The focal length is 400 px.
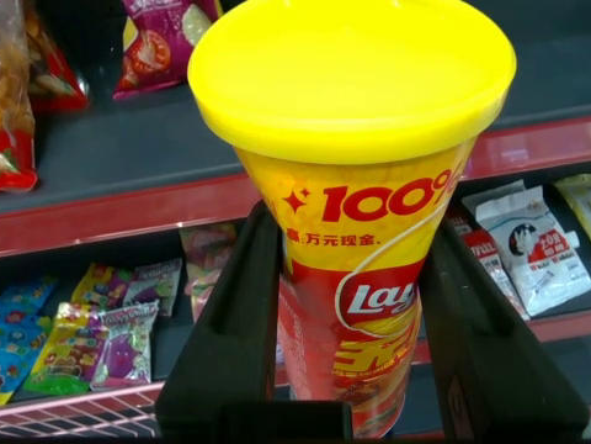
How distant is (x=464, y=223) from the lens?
0.763 metres

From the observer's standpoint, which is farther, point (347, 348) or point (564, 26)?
point (564, 26)

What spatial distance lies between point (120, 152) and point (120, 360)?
438mm

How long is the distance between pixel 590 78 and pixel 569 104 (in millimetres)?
55

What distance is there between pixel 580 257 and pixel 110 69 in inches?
32.67

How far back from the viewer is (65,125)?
46.8 cm

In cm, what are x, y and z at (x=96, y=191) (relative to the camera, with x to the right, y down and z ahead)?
(-17.6, -2.6, 36.6)

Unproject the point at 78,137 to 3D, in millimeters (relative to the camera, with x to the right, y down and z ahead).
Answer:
(-232, -90, 442)

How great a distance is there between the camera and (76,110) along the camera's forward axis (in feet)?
1.613

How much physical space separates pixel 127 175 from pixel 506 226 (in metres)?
0.641

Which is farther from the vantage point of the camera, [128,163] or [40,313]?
[40,313]

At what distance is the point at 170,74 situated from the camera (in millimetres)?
473

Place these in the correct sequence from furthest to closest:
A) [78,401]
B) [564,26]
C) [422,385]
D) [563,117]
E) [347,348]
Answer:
[422,385], [78,401], [564,26], [563,117], [347,348]

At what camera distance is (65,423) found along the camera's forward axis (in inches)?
30.13

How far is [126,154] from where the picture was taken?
40.0cm

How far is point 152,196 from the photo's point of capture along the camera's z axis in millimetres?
359

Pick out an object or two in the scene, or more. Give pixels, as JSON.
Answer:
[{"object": "yellow lid", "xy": [352, 123]}]

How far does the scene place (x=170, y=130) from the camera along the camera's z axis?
16.62 inches
